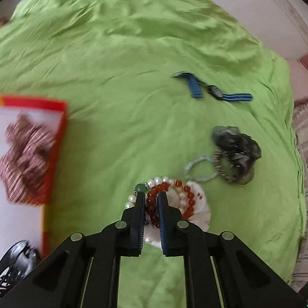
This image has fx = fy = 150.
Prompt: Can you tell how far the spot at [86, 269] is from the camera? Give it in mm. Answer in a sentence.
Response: Looking through the camera, the spot at [86, 269] is about 49 mm away.

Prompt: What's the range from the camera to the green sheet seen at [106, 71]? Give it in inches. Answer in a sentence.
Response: The z-distance from the camera to the green sheet seen at [106, 71] is 7.9 in.

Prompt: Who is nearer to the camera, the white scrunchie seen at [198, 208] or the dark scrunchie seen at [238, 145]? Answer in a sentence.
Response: Out of the white scrunchie seen at [198, 208] and the dark scrunchie seen at [238, 145], closest to the camera is the white scrunchie.

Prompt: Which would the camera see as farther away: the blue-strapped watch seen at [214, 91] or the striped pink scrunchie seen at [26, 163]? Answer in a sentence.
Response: Looking at the blue-strapped watch seen at [214, 91] and the striped pink scrunchie seen at [26, 163], the one further back is the blue-strapped watch.

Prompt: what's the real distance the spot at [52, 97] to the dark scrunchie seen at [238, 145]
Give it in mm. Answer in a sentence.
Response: Taking depth into account, the spot at [52, 97] and the dark scrunchie seen at [238, 145] are 277 mm apart.

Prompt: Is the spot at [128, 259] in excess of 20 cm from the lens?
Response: No

